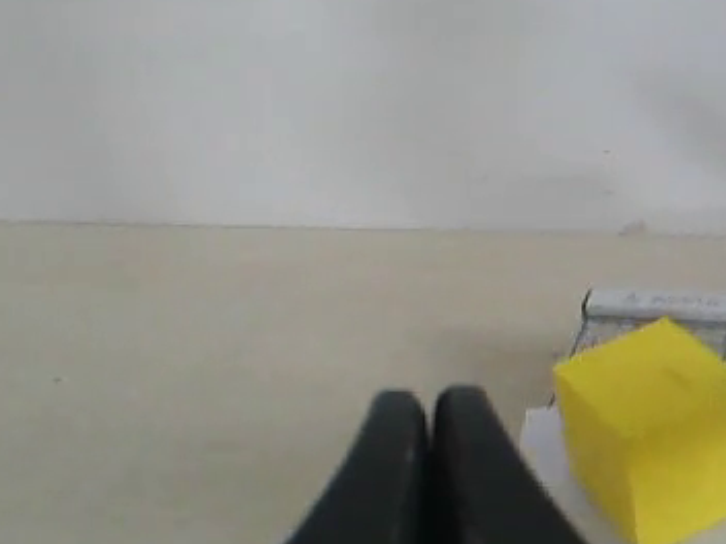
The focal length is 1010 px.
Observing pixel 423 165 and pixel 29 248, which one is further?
pixel 29 248

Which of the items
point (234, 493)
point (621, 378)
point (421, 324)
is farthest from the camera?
point (421, 324)

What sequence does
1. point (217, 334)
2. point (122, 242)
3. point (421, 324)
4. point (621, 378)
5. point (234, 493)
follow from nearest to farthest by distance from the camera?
point (621, 378), point (234, 493), point (421, 324), point (217, 334), point (122, 242)

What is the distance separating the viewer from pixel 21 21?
893mm

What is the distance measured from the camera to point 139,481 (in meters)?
0.622

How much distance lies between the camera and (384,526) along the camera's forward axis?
0.087 meters

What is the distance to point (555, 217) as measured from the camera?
75.1 cm

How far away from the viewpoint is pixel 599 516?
0.447 m

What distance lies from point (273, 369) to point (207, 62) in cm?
27.7

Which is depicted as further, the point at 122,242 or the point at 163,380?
the point at 122,242

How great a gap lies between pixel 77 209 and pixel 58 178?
35 mm

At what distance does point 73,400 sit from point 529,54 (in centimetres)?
39.2

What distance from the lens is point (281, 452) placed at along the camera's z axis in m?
0.611

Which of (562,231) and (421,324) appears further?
(562,231)

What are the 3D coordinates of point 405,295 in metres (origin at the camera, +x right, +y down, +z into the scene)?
(0.031, 0.017, 0.733)

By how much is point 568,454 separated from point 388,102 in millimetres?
370

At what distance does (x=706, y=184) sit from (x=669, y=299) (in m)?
0.149

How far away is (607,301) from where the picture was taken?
0.581m

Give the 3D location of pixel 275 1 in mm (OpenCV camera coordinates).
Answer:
(-66, -205, 760)

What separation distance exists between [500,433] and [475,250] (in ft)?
2.200

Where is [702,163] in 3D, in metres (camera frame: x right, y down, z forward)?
(0.230, -0.073, 0.674)

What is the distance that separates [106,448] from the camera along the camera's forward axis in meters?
0.661

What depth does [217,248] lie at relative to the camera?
886 mm
